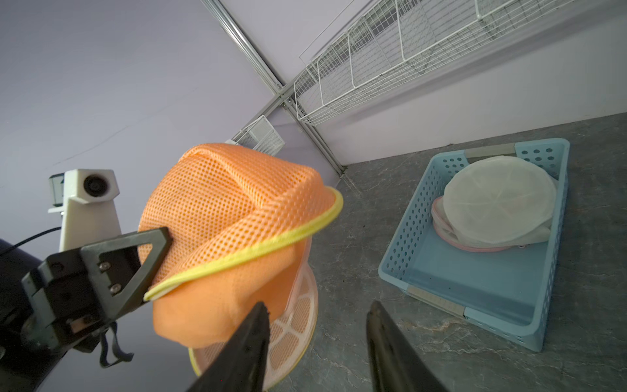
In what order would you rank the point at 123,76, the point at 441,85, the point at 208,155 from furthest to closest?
the point at 123,76 → the point at 441,85 → the point at 208,155

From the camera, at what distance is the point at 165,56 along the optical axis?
2.118 ft

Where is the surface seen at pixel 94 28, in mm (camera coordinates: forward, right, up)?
(557, -563, 382)

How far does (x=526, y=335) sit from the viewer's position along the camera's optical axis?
0.23m

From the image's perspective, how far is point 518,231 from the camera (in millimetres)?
337

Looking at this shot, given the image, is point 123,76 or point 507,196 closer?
point 507,196

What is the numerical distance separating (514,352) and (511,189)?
0.764ft

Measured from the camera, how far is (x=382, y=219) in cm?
59.7

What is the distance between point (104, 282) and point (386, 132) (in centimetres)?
69.8

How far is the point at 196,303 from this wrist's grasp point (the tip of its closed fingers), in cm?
10.7

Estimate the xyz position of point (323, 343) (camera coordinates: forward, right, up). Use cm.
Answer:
(46.7, 1.8, -30.4)

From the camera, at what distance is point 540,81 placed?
1.355ft

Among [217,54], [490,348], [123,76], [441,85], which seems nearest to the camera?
[490,348]

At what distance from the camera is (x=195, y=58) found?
2.285 ft

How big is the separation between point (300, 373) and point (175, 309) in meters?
0.41

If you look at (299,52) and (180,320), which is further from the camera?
(299,52)

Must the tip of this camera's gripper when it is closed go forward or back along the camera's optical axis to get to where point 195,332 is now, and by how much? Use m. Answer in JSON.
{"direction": "forward", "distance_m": 0.068}

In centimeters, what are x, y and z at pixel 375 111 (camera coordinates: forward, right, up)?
(66.8, 18.4, 22.2)

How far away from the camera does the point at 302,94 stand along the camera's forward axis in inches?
31.29

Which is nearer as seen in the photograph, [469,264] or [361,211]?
[469,264]

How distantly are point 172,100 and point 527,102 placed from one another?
2.899 ft

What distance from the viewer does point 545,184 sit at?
33.9 cm

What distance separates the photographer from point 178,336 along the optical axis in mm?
169

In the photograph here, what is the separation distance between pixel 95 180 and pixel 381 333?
278 mm

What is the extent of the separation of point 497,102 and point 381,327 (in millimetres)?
584

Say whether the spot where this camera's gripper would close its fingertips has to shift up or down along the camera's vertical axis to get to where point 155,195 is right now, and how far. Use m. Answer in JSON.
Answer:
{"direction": "up", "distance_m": 0.047}

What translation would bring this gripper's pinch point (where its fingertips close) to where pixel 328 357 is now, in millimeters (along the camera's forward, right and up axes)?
(346, 25, -262)
